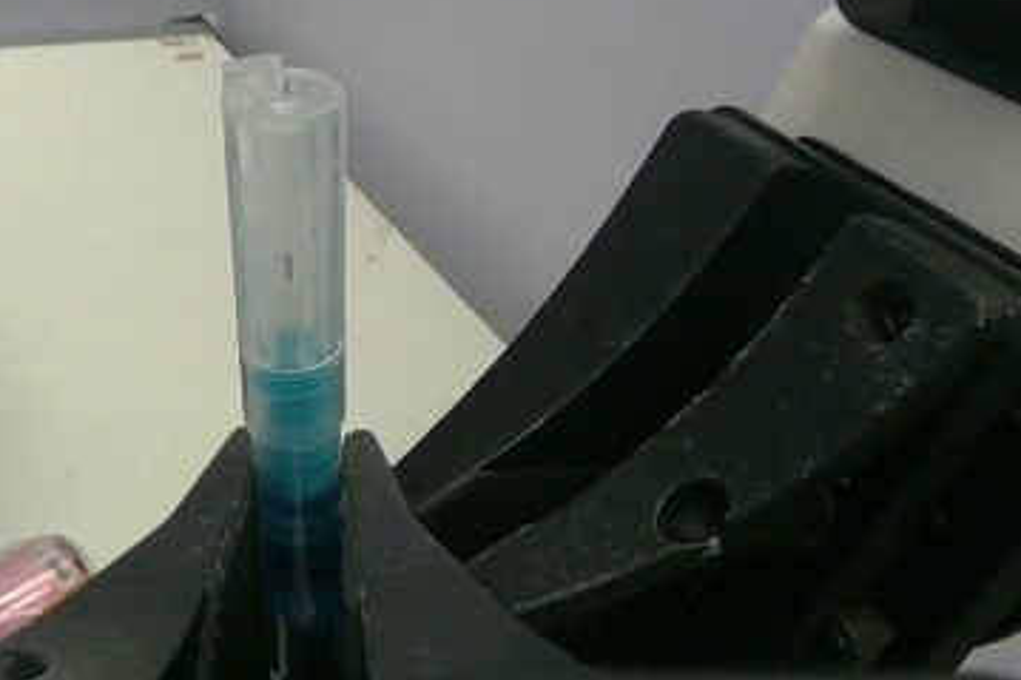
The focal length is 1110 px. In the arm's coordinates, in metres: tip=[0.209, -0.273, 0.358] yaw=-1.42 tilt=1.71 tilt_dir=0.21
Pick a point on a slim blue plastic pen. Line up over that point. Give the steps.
Slim blue plastic pen: pixel (285, 112)
Going straight down, the gripper lands: below the image
Offset right in the image ≈ -0.026 m
Offset up in the image ≈ -0.011 m (as if seen from straight overhead; perspective puts the point's pixel above the landing spot)
Image right, in the arm's axes = (cos(yaw), sin(yaw)) = (cos(-1.42), sin(-1.42)) = (0.150, -0.989)
Image up, in the arm's axes = (-sin(yaw), cos(yaw)) = (0.989, 0.150)
Move = offset right × image right + offset up × image up = -0.026 × (0.150, -0.989) + (-0.011) × (0.989, 0.150) = (-0.015, 0.024) m
Goal = tip + move = (0.209, -0.273) + (-0.015, 0.024) = (0.194, -0.249) m
Distance to move = √((-0.015)² + 0.024²) = 0.028 m
Lined up before the move (within 0.02 m)? 0.028 ≥ 0.02, so no
